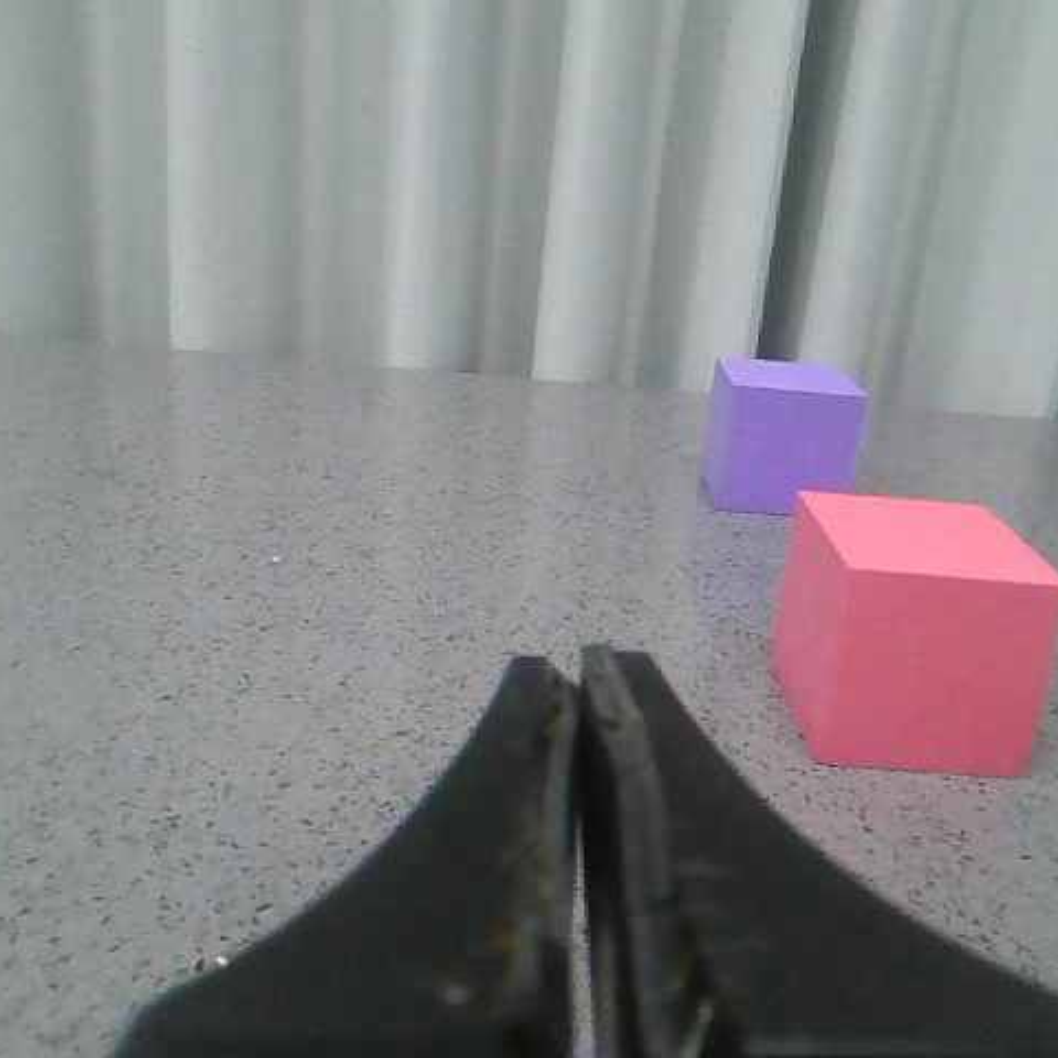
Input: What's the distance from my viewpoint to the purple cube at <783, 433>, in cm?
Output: Approximately 48.5 centimetres.
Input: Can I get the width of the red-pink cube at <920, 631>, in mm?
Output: Just about 83 millimetres.
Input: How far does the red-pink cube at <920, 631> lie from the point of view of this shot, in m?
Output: I'd estimate 0.291 metres.
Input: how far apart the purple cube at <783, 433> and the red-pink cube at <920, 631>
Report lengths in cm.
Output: Around 20.4 centimetres.
